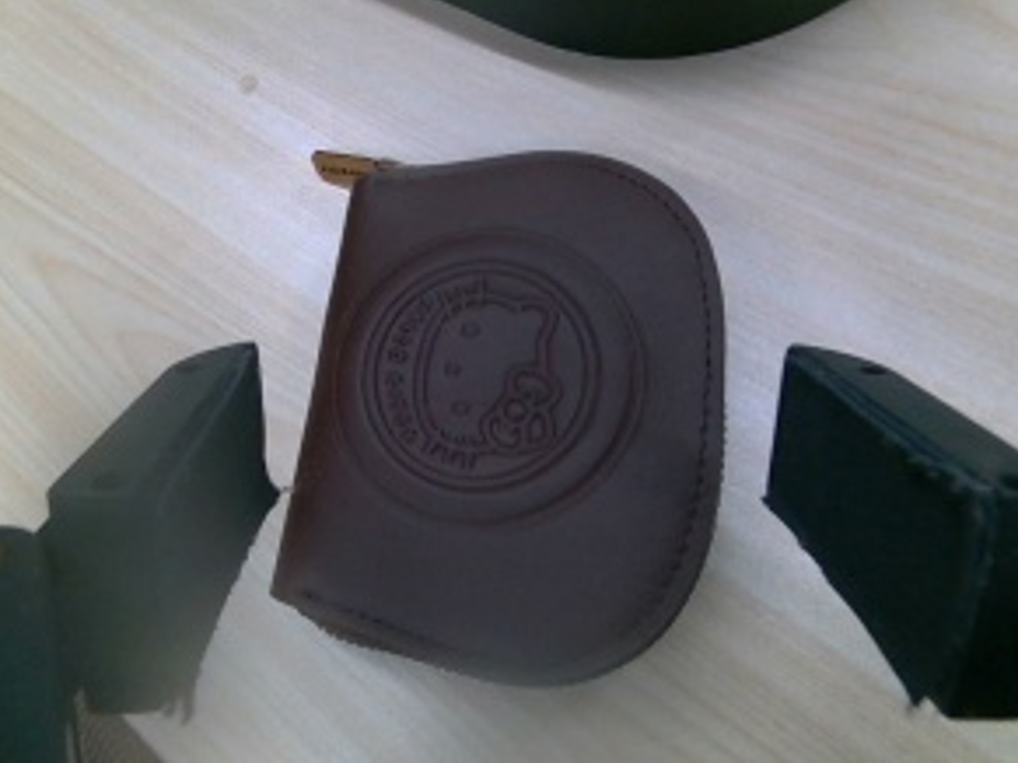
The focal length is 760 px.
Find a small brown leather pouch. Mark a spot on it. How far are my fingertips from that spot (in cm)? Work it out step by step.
Where the fingertips would meet: pixel (509, 401), depth ≈ 11.2 cm
Small brown leather pouch: pixel (505, 495), depth ≈ 14.6 cm
Forward = object depth − fingertip depth = 14.6 − 11.2 = 3.4 cm
Right of the fingertips ≈ 0.2 cm
Down from the fingertips ≈ 2.1 cm
Total distance = √(forward² + right² + down²) = √(3.4² + 0.2² + 2.1²) = 4.0 cm
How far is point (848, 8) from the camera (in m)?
0.183
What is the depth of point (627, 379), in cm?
14.7
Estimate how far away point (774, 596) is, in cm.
15.4
